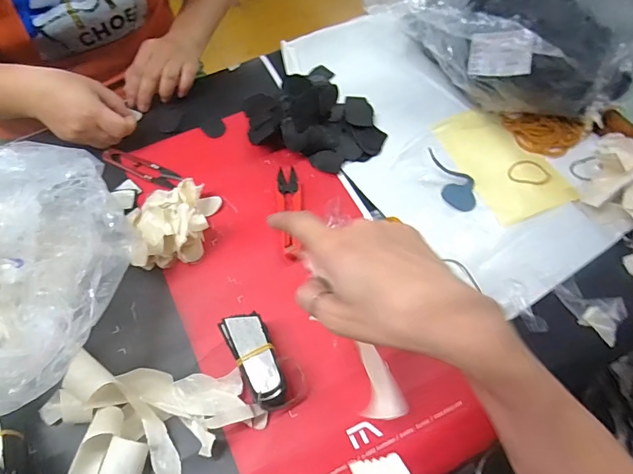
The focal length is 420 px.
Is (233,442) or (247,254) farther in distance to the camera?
(247,254)

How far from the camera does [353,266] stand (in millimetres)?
254

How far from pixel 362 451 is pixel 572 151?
1.398 feet

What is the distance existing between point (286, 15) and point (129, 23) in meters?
1.676

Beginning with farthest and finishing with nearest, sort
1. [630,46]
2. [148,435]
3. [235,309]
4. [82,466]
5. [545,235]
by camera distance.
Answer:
[630,46] → [545,235] → [235,309] → [148,435] → [82,466]

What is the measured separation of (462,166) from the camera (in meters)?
0.522

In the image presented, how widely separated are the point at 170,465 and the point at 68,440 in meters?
0.101

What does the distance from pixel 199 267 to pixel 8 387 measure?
8.47 inches

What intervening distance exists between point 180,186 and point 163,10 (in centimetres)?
34.3

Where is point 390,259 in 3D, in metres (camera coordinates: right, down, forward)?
(0.042, 0.013, 0.253)

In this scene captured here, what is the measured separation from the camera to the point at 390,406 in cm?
35.0

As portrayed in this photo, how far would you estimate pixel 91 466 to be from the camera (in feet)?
1.060

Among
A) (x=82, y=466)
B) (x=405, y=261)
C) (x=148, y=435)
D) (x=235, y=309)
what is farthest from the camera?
(x=235, y=309)

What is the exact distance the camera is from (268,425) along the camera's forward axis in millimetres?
373

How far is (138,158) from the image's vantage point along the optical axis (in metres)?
0.490

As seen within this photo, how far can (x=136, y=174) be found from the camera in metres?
0.478

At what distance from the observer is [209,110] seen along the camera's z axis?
1.734 ft

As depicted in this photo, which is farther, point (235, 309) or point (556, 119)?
point (556, 119)

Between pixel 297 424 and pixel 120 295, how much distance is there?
0.695 ft

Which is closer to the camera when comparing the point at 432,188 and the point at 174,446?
the point at 174,446

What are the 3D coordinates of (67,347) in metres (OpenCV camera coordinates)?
(-0.179, 0.080, 0.287)

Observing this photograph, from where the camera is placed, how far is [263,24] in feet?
6.689

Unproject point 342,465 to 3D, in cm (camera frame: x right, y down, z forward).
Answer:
(2.1, 19.2, 36.3)
